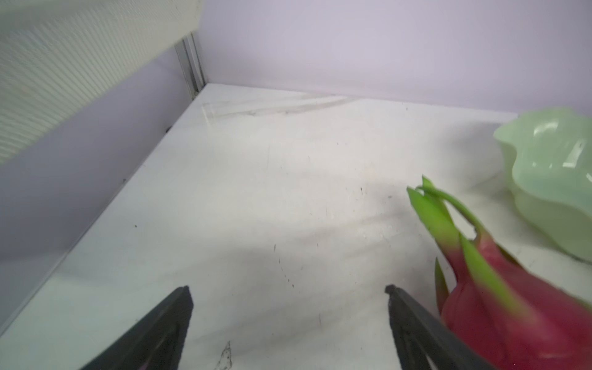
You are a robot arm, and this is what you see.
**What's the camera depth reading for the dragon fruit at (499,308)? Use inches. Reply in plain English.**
I'd estimate 4.6 in.

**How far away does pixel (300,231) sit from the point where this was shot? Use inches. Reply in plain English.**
Somewhere near 8.9 in.

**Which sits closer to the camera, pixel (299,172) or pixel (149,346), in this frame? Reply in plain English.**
That's pixel (149,346).

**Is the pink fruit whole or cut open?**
Whole, as far as visible

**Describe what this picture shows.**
A pink dragon fruit with green tips and a pale green wavy-edged dish sit at the right of a scuffed white surface, with two dark gripper fingers at the bottom edge.

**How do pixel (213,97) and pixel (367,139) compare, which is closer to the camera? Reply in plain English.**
The nearer one is pixel (367,139).

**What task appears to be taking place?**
The gripper may be about to pick up the dragon fruit, perhaps to put it in the pale green dish, but one image can't confirm it.

